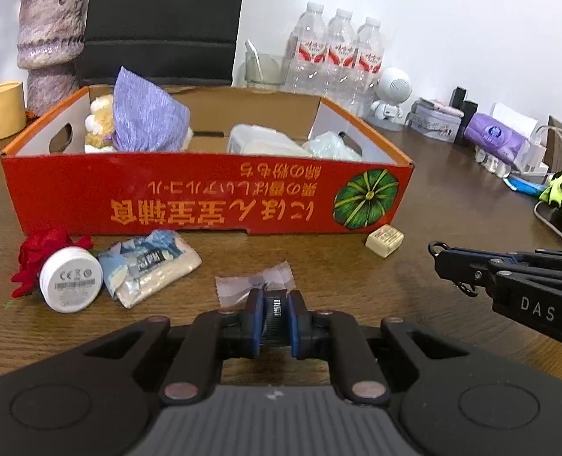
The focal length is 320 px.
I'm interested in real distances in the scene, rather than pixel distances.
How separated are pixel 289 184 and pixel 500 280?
156mm

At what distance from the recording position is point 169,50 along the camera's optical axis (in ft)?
1.405

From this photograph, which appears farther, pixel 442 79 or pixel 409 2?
pixel 442 79

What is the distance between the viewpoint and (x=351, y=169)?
0.236 meters

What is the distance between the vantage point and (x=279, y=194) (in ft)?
0.773

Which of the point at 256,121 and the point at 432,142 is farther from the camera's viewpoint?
the point at 432,142

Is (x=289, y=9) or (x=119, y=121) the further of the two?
(x=289, y=9)

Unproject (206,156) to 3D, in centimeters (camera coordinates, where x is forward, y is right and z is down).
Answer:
(20.1, -4.8, -4.7)

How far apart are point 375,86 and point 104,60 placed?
521 mm

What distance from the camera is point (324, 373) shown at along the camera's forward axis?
16.3 cm

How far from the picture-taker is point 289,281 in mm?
205

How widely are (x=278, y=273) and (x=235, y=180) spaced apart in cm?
7.0

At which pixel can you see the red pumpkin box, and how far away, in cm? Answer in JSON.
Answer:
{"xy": [209, 193], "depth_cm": 22.1}

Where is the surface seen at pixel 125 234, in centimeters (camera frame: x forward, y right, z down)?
(22.5, -11.9, 0.6)

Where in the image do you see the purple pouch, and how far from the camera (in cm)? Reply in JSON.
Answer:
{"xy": [147, 116], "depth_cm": 28.6}

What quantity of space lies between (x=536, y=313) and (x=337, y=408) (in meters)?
0.111

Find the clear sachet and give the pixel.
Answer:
[254,285]

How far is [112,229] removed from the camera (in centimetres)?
21.9

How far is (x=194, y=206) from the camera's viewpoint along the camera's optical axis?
22.4 centimetres

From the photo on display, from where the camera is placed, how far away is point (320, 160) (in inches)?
8.86
